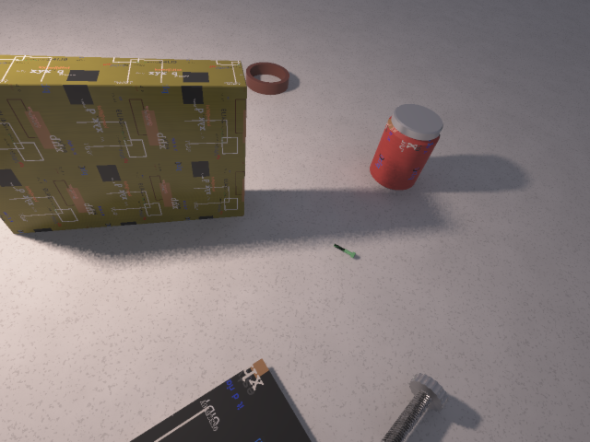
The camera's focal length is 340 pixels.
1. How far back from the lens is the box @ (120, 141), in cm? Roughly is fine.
37
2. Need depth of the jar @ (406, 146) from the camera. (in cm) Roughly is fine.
51
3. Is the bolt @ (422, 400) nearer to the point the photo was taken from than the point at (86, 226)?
yes
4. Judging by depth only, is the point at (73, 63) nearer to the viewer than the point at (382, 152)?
yes
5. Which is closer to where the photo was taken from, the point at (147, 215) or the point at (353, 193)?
point at (147, 215)
